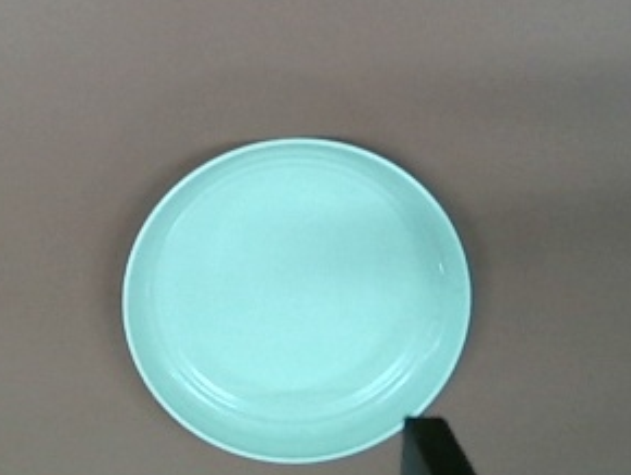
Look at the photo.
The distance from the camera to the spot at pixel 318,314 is 20in.
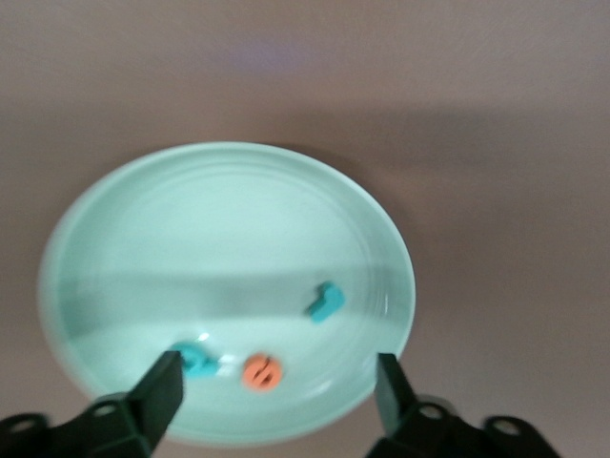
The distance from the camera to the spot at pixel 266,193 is 8in.
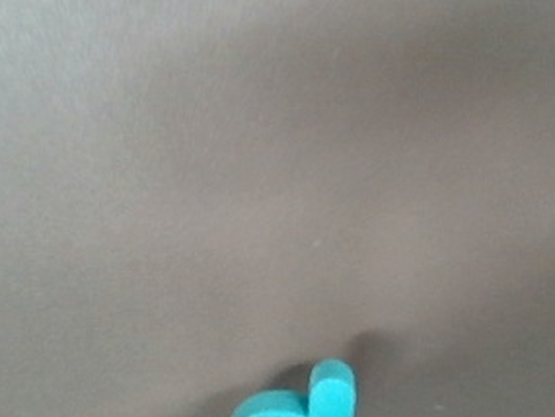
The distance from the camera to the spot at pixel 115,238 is 6in.
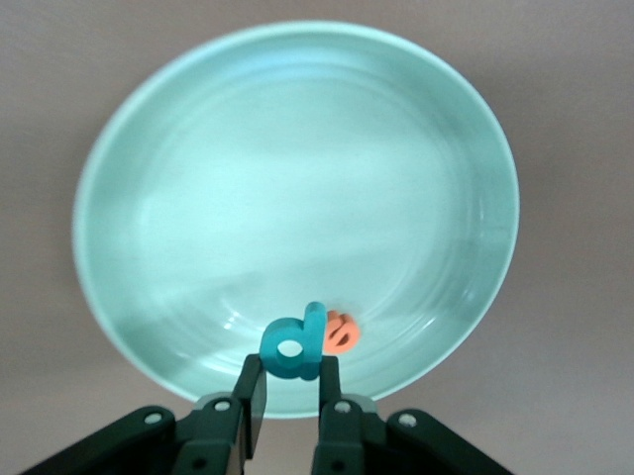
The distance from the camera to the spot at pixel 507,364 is 10in.
